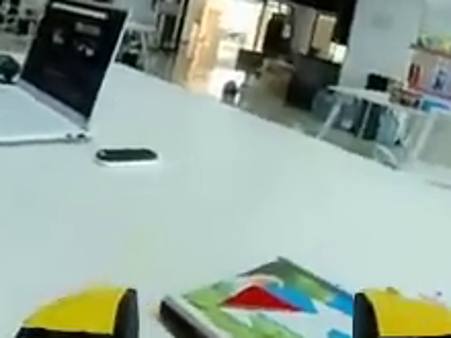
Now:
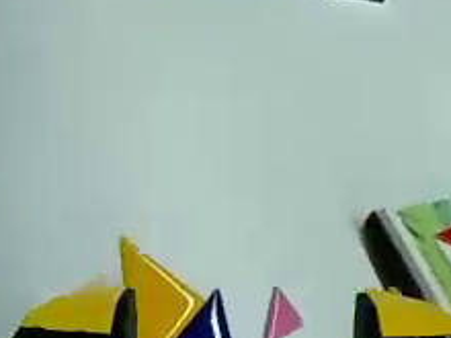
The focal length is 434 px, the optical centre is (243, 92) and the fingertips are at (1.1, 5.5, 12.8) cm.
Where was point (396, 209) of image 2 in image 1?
[181, 295]
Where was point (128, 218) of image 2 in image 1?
out of view
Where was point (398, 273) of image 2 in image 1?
[193, 335]
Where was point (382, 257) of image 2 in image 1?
[179, 327]
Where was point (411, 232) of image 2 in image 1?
[196, 306]
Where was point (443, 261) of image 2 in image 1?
[229, 318]
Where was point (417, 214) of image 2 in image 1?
[199, 294]
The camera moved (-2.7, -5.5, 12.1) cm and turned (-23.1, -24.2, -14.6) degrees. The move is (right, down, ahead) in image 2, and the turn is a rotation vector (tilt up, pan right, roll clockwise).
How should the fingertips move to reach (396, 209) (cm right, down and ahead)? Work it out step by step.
Same point in image 1: (181, 295)
Lens distortion: too large to triangulate
Estimated depth ≈ 29.0 cm
Right of the camera ≈ 11.0 cm
Down from the camera ≈ 8.4 cm
Offset = (right, down, depth) - fingertips = (11.0, 8.4, 29.0) - (1.1, 5.5, 12.8) = (9.9, 2.9, 16.2) cm
Would the fingertips close on that exact spot? no
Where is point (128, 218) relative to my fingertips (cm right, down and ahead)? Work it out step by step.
Same point in image 1: out of view, so can't triangulate
Estimated depth ≈ 24.7 cm
Right of the camera ≈ -6.9 cm
Down from the camera ≈ 7.6 cm
Offset = (right, down, depth) - fingertips = (-6.9, 7.6, 24.7) - (1.1, 5.5, 12.8) = (-8.0, 2.1, 11.9) cm
Would the fingertips close on that exact spot? no
